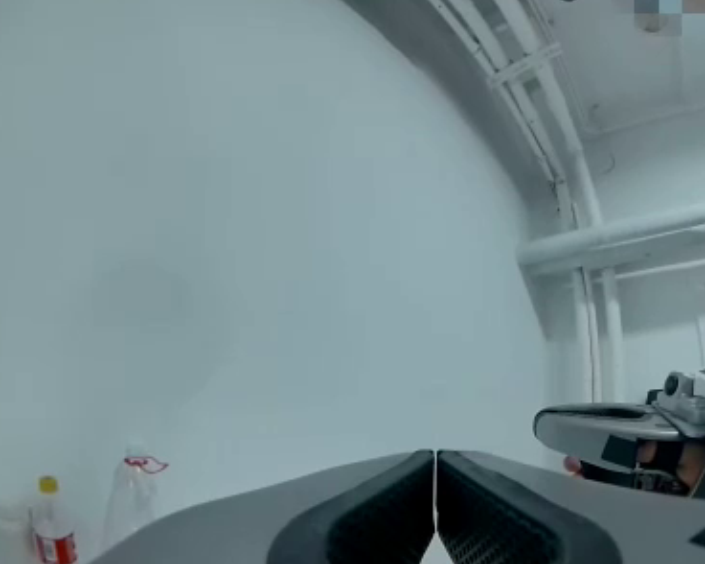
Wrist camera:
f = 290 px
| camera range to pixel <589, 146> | 1.72 meters |
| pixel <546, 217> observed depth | 1.86 meters |
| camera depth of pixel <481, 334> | 1.18 meters |
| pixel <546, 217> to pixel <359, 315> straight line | 1.89 meters |
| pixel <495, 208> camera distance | 1.57 meters |
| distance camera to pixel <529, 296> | 1.67 meters |
